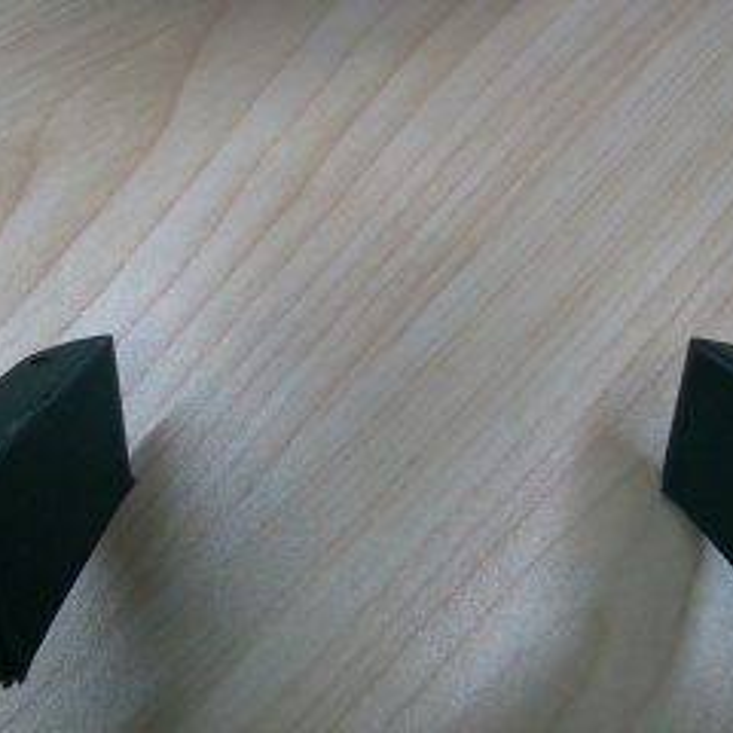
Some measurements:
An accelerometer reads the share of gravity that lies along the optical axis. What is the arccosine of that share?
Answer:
25 degrees
